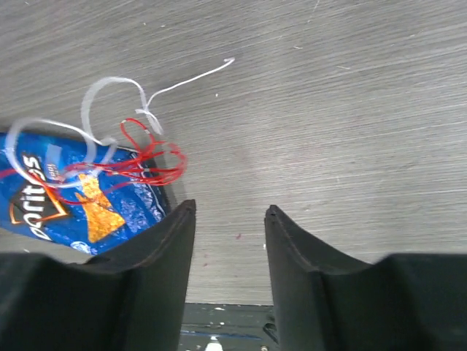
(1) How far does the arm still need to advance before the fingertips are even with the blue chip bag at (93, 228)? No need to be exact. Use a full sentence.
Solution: In the pointing direction, the distance still to close between the jaws and the blue chip bag is 116 millimetres.
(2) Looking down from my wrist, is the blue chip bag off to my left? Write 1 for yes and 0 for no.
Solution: 1
